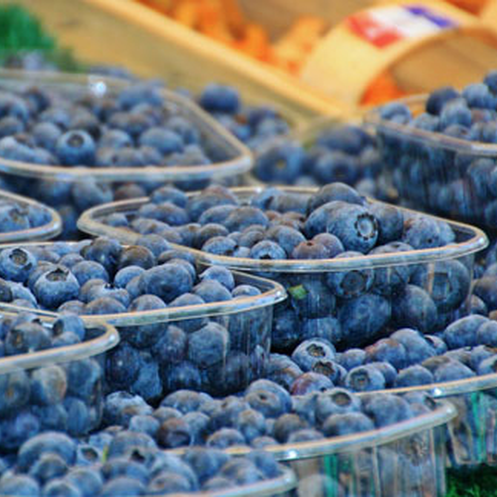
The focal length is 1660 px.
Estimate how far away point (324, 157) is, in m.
0.67
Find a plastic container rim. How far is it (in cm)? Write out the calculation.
Location: (289, 266)
Edges: (77, 223), (485, 247)
Apparent size = √((485 − 77)² + (247 − 223)²) = 409 px
Physical size ≈ 12.5 cm
Distance from the camera = focal length × physical size / apparent size = 1660 × 12.5 / 409 = 50.7 cm
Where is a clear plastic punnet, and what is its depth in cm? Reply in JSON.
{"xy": [155, 322], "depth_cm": 44.1}
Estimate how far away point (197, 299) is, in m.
0.45
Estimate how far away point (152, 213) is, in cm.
53.1
